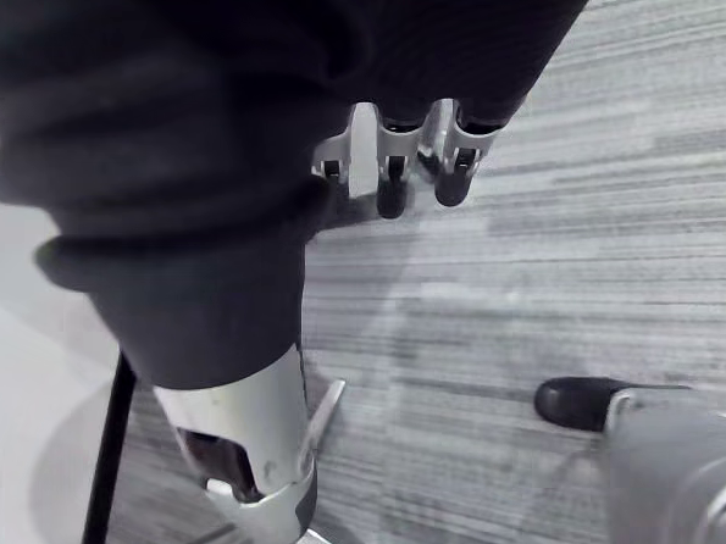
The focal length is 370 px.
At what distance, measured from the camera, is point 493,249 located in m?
0.600

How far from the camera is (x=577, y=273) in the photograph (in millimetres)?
548

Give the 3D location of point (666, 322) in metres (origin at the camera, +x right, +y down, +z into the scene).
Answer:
(0.396, 0.067, 0.494)

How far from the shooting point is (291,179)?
0.050m

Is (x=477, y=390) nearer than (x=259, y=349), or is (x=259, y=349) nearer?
(x=259, y=349)

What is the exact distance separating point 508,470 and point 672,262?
1.178 feet

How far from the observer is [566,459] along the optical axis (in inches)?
19.48

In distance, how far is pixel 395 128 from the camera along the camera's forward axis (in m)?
0.135

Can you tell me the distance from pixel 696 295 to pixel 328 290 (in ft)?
1.755

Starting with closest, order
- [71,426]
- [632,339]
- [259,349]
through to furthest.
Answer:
[259,349]
[632,339]
[71,426]

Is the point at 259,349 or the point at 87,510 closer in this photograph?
the point at 259,349

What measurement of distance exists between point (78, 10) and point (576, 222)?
25.06 inches

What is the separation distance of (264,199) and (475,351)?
570 millimetres

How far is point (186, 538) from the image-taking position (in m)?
0.647

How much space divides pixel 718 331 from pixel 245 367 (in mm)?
623

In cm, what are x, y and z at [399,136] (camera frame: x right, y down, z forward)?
(1.4, -5.3, 14.8)

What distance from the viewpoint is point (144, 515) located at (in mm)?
699

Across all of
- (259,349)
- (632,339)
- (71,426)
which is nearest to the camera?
(259,349)

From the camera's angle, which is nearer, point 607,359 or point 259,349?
point 259,349

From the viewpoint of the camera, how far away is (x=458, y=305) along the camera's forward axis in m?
0.598

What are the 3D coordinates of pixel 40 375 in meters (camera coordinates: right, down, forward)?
(-0.601, 0.192, 0.650)

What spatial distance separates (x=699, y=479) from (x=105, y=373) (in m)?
0.932

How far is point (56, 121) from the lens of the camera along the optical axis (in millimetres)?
38
